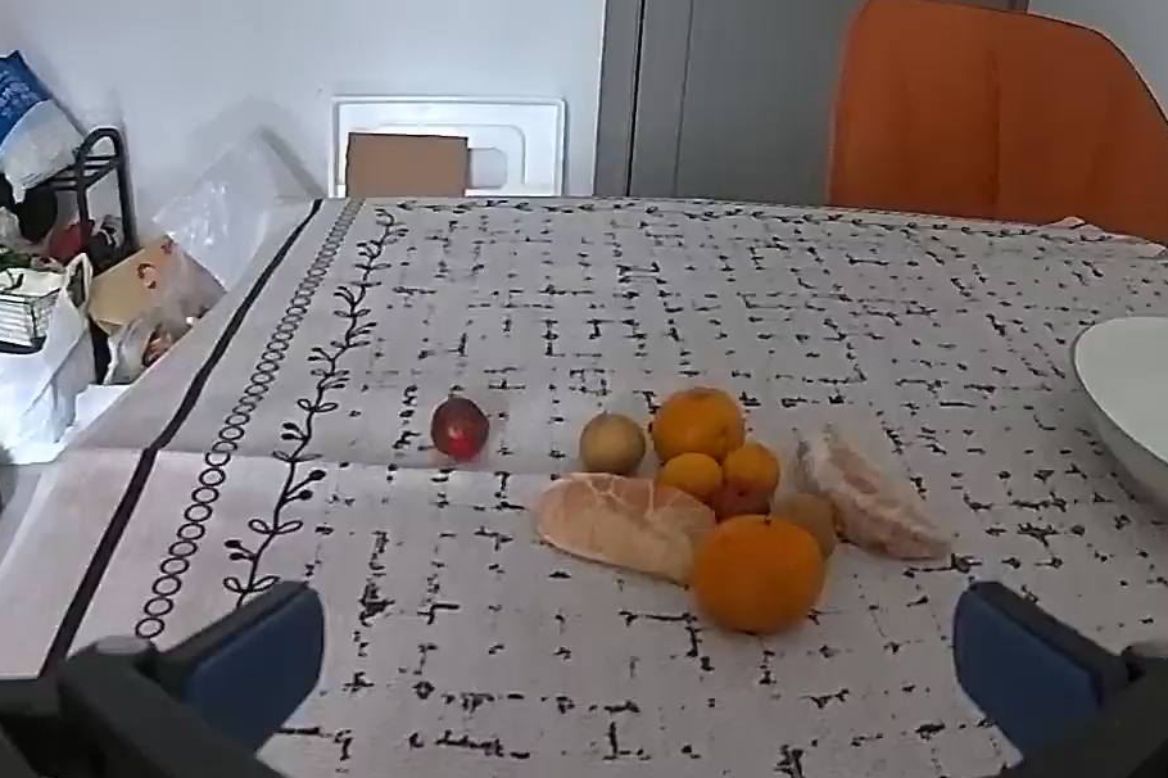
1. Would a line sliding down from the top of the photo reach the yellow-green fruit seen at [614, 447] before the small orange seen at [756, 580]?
yes
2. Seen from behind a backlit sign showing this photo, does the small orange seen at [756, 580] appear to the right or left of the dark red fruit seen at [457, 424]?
left
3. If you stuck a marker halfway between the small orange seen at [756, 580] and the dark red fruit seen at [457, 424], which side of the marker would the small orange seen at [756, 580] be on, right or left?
right
